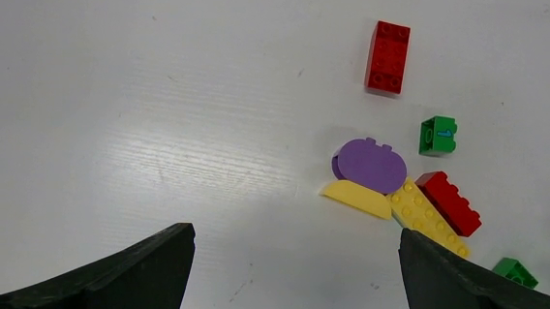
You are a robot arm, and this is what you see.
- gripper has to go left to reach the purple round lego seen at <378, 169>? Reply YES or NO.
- NO
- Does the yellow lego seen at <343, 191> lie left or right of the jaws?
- Right
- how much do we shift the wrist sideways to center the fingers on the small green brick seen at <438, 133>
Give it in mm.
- Right: 119mm
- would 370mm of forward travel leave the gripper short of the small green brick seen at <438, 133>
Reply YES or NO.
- NO
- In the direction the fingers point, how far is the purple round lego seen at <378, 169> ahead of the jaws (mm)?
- About 145mm
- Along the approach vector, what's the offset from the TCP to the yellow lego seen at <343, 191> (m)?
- About 0.128m
